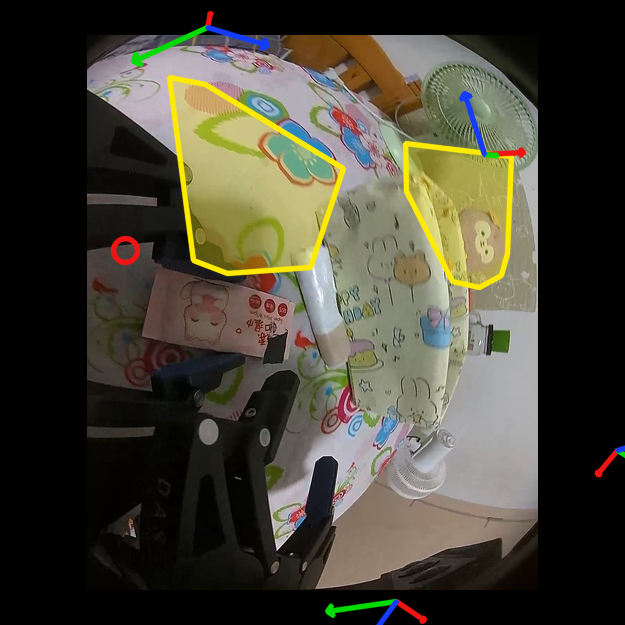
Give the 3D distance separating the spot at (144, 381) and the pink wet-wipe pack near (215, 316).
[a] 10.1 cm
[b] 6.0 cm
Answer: b
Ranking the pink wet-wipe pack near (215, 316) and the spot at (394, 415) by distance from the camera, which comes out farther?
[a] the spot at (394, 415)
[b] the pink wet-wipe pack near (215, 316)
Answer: a
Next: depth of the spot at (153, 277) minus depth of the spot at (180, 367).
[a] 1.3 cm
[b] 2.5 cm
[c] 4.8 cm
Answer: b
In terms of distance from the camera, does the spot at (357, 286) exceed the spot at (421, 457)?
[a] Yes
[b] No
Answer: b
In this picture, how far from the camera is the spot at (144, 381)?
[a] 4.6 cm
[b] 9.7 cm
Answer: b
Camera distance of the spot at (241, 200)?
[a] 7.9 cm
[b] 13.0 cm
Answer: b
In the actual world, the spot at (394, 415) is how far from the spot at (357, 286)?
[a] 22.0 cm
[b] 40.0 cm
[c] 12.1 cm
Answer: c
